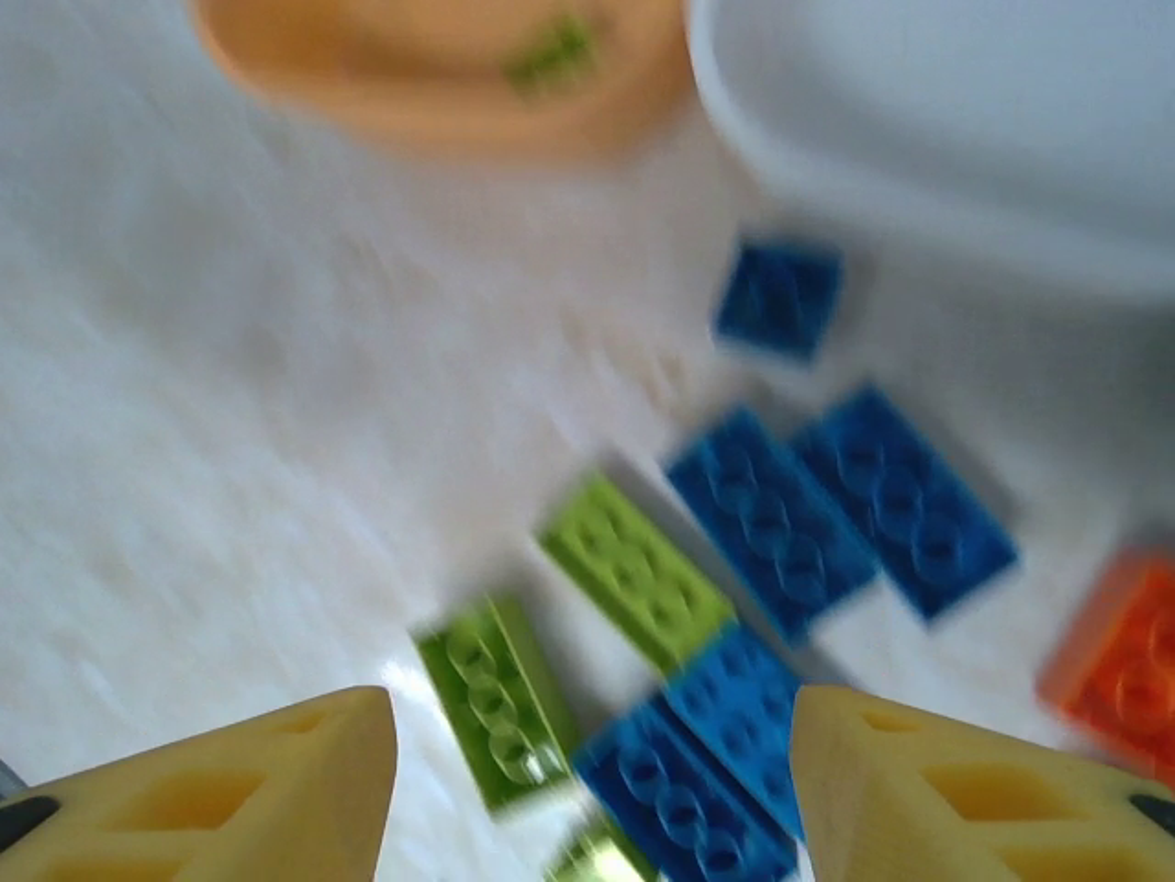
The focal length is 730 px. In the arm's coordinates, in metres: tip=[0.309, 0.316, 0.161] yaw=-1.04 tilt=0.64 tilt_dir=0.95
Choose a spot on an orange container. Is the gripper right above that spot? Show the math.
Orange container: at (459, 78)
Going straight down, the gripper lands at: (714, 616)
Gap right in the image ≈ -0.089 m
Gap up in the image ≈ 0.195 m
Image right, in the arm's axes = (cos(yaw), sin(yaw)) = (cos(-1.04), sin(-1.04)) = (0.506, -0.862)
Image up, in the arm's axes = (-sin(yaw), cos(yaw)) = (0.862, 0.506)
Move = gap right × image right + gap up × image up = -0.089 × (0.506, -0.862) + 0.195 × (0.862, 0.506) = (0.123, 0.175) m
Target = tip + move = (0.309, 0.316) + (0.123, 0.175) = (0.432, 0.491) m
Length of the move = √(0.123² + 0.175²) = 0.214 m
Lined up (within 0.02 m)? 0.214 ≥ 0.02, so no
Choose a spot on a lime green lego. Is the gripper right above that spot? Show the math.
Lime green lego: at (667, 607)
Going straight down, the gripper lands at: (714, 616)
Gap right in the image ≈ -0.015 m
Gap up in the image ≈ 0.002 m
Image right, in the arm's axes = (cos(yaw), sin(yaw)) = (cos(-1.04), sin(-1.04)) = (0.506, -0.862)
Image up, in the arm's axes = (-sin(yaw), cos(yaw)) = (0.862, 0.506)
Move = gap right × image right + gap up × image up = -0.015 × (0.506, -0.862) + 0.002 × (0.862, 0.506) = (-0.006, 0.014) m
Target = tip + move = (0.309, 0.316) + (-0.006, 0.014) = (0.303, 0.330) m
Length of the move = √((-0.006)² + 0.014²) = 0.015 m
Lined up (within 0.02 m)? 0.015 < 0.02, so yes
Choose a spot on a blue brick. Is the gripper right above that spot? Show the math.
Blue brick: at (784, 537)
Going straight down, the gripper lands at: (714, 616)
Gap right in the image ≈ 0.021 m
Gap up in the image ≈ 0.025 m
Image right, in the arm's axes = (cos(yaw), sin(yaw)) = (cos(-1.04), sin(-1.04)) = (0.506, -0.862)
Image up, in the arm's axes = (-sin(yaw), cos(yaw)) = (0.862, 0.506)
Move = gap right × image right + gap up × image up = 0.021 × (0.506, -0.862) + 0.025 × (0.862, 0.506) = (0.032, -0.005) m
Target = tip + move = (0.309, 0.316) + (0.032, -0.005) = (0.341, 0.311) m
Length of the move = √(0.032² + (-0.005)²) = 0.032 m
Lined up (within 0.02 m)? 0.032 ≥ 0.02, so no
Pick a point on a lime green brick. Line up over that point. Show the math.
Lime green brick: at (601, 855)
Going straight down, the gripper lands at: (714, 616)
Gap right in the image ≈ -0.033 m
Gap up in the image ≈ -0.068 m
Image right, in the arm's axes = (cos(yaw), sin(yaw)) = (cos(-1.04), sin(-1.04)) = (0.506, -0.862)
Image up, in the arm's axes = (-sin(yaw), cos(yaw)) = (0.862, 0.506)
Move = gap right × image right + gap up × image up = -0.033 × (0.506, -0.862) + (-0.068) × (0.862, 0.506) = (-0.075, -0.006) m
Target = tip + move = (0.309, 0.316) + (-0.075, -0.006) = (0.234, 0.310) m
Length of the move = √((-0.075)² + (-0.006)²) = 0.075 m
Lined up before the move (within 0.02 m)? 0.075 ≥ 0.02, so no
